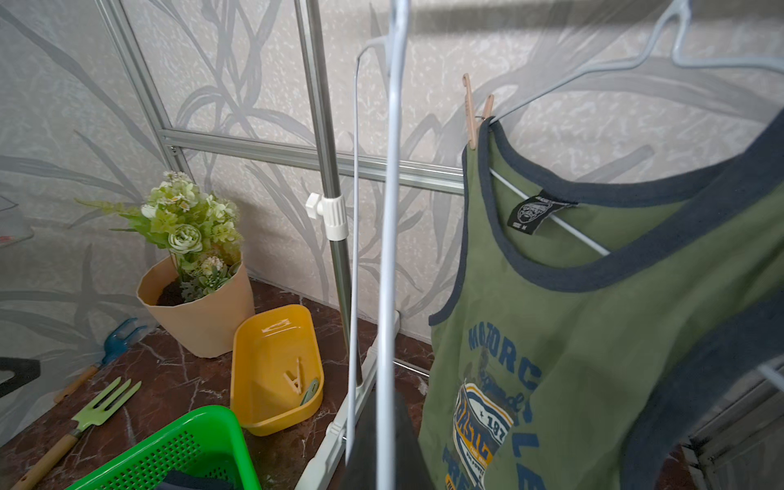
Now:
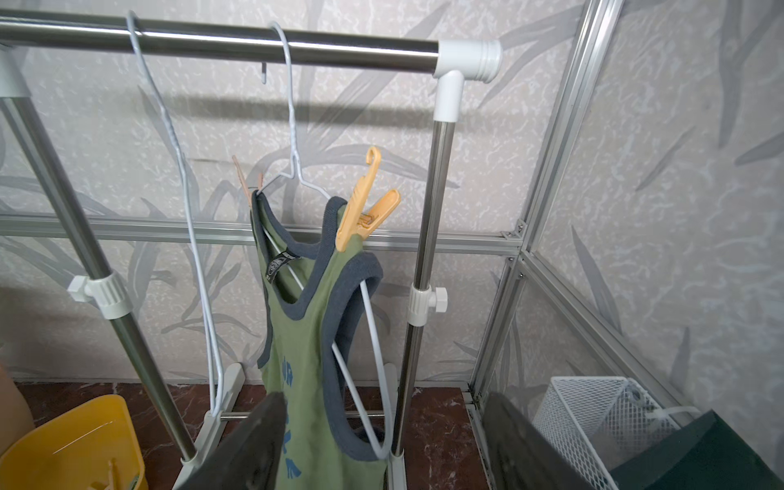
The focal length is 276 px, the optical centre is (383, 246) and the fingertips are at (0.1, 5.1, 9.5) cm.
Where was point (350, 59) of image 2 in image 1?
out of view
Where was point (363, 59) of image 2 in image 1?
out of view
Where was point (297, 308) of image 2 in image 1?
[576, 277]
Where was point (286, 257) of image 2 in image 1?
[549, 203]
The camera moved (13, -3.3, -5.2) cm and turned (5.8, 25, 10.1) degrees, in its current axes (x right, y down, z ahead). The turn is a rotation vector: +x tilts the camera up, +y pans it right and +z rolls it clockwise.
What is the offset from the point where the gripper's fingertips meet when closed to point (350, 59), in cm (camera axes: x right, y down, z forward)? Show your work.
In image 1: out of view, so can't triangulate
Depth: about 21.1 cm
Right of the camera: about -2.5 cm
Down from the camera: about -13.4 cm
From the fingertips = (right, down, depth) - fingertips = (-2.5, -13.4, 21.1) - (0.1, 5.1, 9.5) = (-2.6, -18.5, 11.6) cm
If I closed now, would that point be between the fingertips? no
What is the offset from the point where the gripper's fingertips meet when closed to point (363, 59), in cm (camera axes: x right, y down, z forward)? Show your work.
In image 1: out of view, so can't triangulate
Depth: about 21.1 cm
Right of the camera: about -1.5 cm
Down from the camera: about -13.4 cm
From the fingertips = (right, down, depth) - fingertips = (-1.5, -13.4, 21.1) - (0.1, 5.1, 9.5) = (-1.6, -18.5, 11.6) cm
If I closed now, would that point be between the fingertips? no
